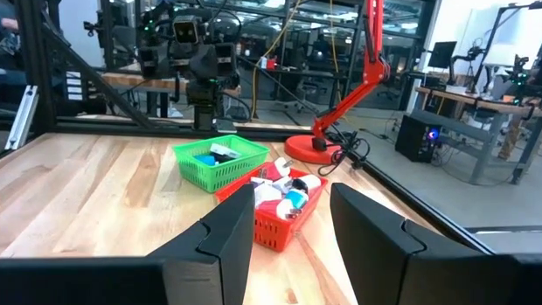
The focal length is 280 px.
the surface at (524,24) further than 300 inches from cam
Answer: no
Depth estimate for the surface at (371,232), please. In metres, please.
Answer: The surface at (371,232) sits about 0.073 metres away.
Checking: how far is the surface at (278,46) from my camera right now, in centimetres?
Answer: It's 427.3 centimetres away.
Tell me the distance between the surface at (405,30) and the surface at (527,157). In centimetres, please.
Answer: My estimate is 249.2 centimetres.
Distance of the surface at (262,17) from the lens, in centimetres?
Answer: I'd estimate 417.3 centimetres.
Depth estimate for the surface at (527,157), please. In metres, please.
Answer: The camera is 2.985 metres from the surface at (527,157).
